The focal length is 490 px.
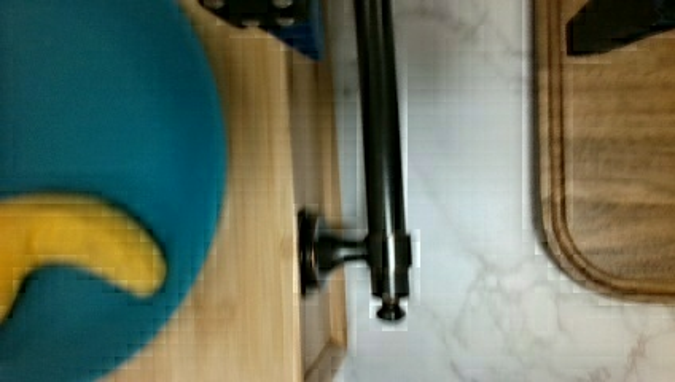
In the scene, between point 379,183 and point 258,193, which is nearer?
point 258,193

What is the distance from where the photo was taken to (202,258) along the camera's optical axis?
0.694 feet

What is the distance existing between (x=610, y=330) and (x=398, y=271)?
168mm

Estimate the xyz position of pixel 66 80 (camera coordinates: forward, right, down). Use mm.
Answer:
(245, -139, -52)

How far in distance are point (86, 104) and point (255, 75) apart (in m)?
0.086

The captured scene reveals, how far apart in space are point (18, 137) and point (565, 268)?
0.323 m

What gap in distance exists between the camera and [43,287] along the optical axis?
24.4 cm

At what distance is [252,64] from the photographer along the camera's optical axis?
233mm

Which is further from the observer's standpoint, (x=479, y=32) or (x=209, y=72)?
(x=479, y=32)

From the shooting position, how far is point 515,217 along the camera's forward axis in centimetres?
33.6

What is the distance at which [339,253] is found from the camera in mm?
263

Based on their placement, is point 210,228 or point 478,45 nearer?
point 210,228

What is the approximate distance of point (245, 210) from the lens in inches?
9.17

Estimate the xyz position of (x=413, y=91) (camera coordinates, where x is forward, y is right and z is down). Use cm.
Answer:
(35.1, 4.9, -6.7)

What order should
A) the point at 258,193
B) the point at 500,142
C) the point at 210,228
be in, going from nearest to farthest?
the point at 210,228, the point at 258,193, the point at 500,142

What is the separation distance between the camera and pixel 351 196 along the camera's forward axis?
35.4 cm

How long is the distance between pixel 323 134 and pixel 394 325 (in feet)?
0.474

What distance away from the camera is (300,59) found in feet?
0.944

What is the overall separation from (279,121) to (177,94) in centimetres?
4.8

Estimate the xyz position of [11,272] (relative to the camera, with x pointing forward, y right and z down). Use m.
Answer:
(0.222, -0.150, 0.039)

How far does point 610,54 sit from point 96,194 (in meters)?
0.312

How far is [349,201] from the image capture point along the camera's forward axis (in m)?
0.354

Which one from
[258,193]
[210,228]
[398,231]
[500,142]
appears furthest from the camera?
[500,142]
